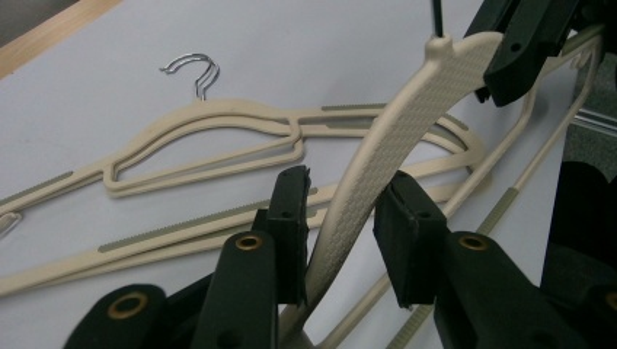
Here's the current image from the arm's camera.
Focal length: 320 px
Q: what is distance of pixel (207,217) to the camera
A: 22.2 centimeters
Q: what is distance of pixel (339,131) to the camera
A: 25.7 centimeters
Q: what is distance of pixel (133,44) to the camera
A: 34.2 centimeters
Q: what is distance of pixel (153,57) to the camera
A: 32.9 centimeters
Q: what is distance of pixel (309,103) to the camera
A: 28.3 centimeters
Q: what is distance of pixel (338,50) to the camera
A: 32.3 centimeters
